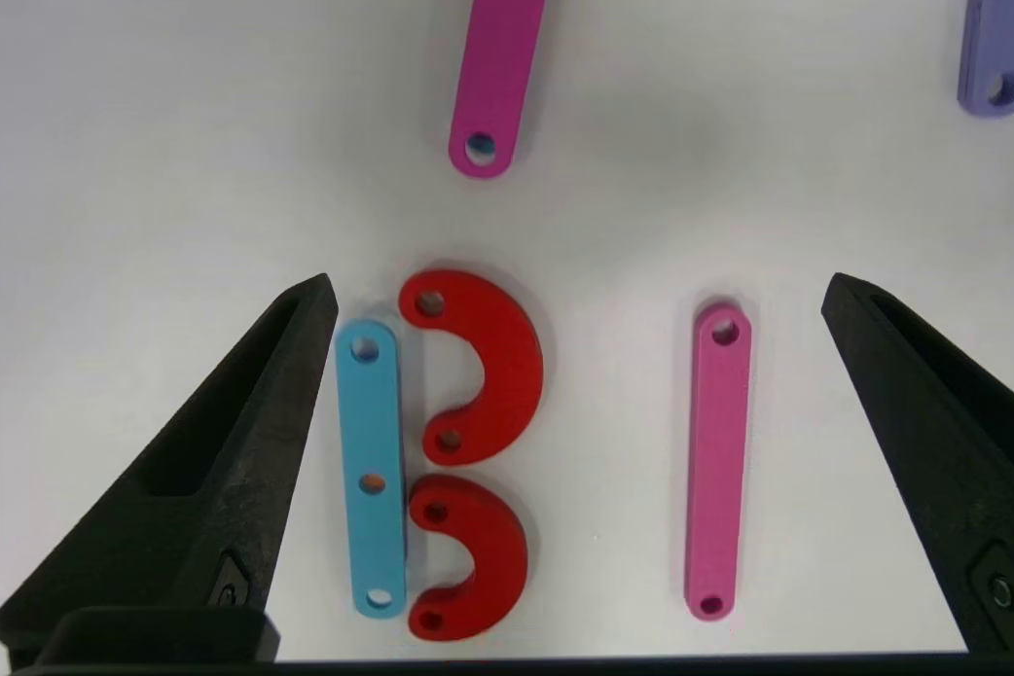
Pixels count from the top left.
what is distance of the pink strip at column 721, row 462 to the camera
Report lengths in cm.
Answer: 22.3 cm.
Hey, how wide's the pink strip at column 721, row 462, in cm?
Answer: 1.9 cm.
